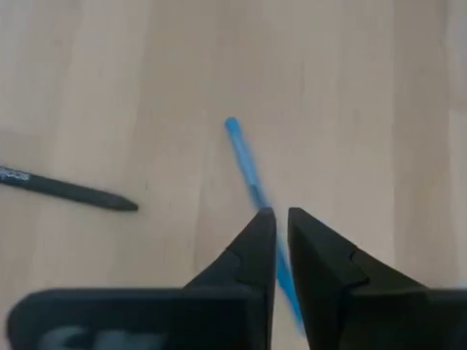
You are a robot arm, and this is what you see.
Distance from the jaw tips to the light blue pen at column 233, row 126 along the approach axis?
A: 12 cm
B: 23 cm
A

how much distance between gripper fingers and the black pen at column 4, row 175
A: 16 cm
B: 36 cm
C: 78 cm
A

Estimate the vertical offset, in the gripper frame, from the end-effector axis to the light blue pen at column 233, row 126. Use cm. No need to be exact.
1 cm up

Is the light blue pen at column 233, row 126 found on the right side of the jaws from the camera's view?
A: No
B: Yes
A

